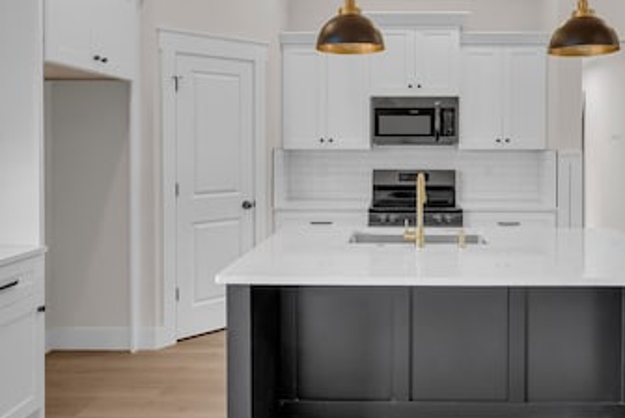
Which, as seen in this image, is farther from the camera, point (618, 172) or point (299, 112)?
point (618, 172)

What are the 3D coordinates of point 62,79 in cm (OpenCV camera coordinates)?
(-156, -84, 422)

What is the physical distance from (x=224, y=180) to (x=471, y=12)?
2585mm

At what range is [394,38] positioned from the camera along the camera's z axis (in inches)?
199

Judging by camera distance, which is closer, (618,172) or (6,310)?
(6,310)

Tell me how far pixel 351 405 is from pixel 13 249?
5.62ft

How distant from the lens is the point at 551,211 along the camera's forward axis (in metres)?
4.99

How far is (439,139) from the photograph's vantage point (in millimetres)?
5089

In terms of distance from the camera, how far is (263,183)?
16.3 ft

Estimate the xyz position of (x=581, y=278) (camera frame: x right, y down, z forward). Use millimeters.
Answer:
(955, 251, 2178)

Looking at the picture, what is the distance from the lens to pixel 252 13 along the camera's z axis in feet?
15.8

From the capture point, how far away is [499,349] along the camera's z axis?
2.91 metres

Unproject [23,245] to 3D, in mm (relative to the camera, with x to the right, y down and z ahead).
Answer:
(-1325, 154, 3211)

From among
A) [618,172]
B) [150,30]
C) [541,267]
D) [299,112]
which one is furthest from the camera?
[618,172]

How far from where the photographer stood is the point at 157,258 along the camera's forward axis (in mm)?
4438

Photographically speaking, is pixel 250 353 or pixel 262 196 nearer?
pixel 250 353

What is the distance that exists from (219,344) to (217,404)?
1.01 m

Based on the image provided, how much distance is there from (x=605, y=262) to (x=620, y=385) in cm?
78

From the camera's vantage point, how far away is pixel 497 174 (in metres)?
5.31

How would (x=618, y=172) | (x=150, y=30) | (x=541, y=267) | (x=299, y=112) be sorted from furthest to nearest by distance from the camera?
(x=618, y=172) → (x=299, y=112) → (x=150, y=30) → (x=541, y=267)

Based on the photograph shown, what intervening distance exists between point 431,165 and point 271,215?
1.42 m

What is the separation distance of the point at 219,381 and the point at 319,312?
3.51 feet

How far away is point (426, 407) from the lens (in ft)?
9.86
